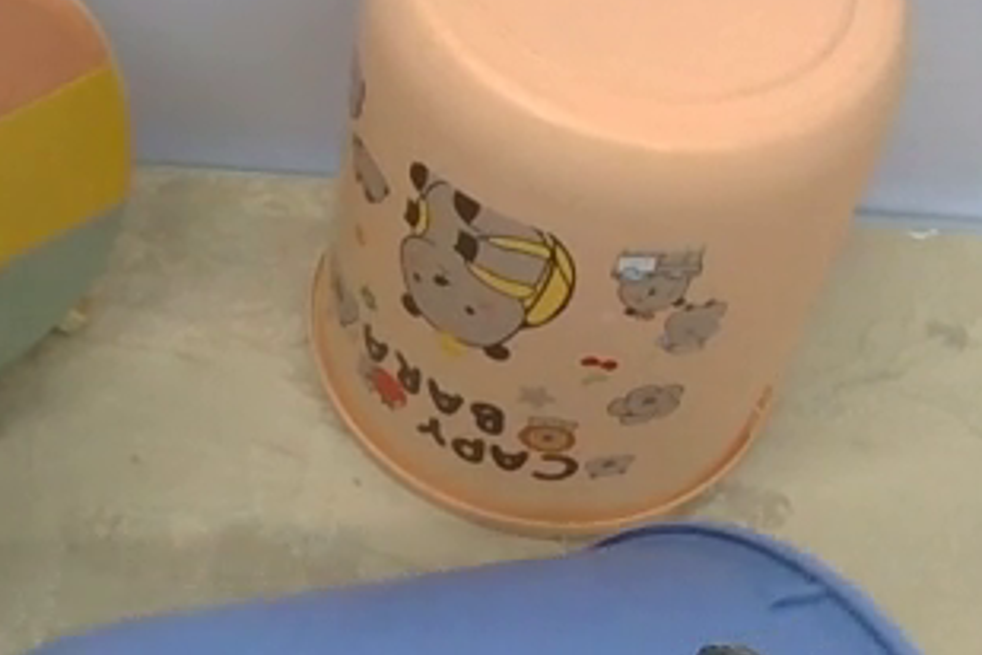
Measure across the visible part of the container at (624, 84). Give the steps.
Actual size: about 19.1 cm
Edges: (350, 127), (848, 213)
Size in pixels = sqrt((848 - 350)^2 + (213 - 127)^2) = 505 px
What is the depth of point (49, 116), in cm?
55.2
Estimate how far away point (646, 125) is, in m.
0.462
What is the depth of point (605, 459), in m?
0.599
